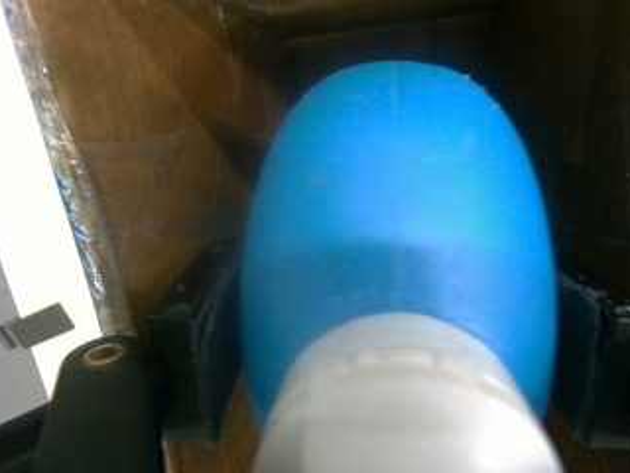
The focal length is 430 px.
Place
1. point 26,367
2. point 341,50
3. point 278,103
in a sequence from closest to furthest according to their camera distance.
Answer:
point 278,103, point 341,50, point 26,367

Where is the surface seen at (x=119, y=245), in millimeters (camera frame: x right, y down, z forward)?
(-33, 1, 74)

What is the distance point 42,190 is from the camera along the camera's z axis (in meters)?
0.27

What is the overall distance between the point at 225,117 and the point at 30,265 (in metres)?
0.24

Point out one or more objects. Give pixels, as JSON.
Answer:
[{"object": "blue bottle", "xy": [396, 227]}, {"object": "white cap", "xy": [400, 405]}]

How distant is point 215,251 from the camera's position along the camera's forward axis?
8.8cm

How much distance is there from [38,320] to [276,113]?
246 mm

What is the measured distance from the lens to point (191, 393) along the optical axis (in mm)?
67

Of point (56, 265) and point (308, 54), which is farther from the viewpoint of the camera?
point (56, 265)

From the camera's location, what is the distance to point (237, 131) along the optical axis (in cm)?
12.6

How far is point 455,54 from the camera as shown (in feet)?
0.65

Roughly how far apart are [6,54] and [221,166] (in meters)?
0.21

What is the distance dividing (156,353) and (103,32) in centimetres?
5.3

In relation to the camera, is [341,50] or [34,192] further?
[34,192]

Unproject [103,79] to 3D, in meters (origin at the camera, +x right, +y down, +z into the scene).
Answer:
(-0.035, -0.026, 0.072)

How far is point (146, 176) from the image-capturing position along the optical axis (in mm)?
82

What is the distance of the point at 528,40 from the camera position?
13.6cm

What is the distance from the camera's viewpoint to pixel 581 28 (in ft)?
0.33
